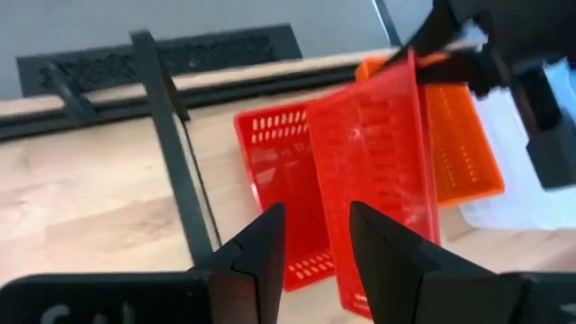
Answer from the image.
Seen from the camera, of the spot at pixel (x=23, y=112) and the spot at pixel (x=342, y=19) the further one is the spot at pixel (x=342, y=19).
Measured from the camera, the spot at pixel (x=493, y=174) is 28.2 centimetres away.
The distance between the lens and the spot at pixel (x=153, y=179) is 32.0 centimetres.
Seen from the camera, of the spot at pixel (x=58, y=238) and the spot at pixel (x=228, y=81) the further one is the spot at pixel (x=228, y=81).
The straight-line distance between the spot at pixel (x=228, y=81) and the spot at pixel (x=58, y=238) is 24.3 centimetres.
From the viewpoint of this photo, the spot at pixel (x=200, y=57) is 67.4 centimetres away.
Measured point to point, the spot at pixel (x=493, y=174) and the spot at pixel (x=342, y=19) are 149.1 centimetres apart.
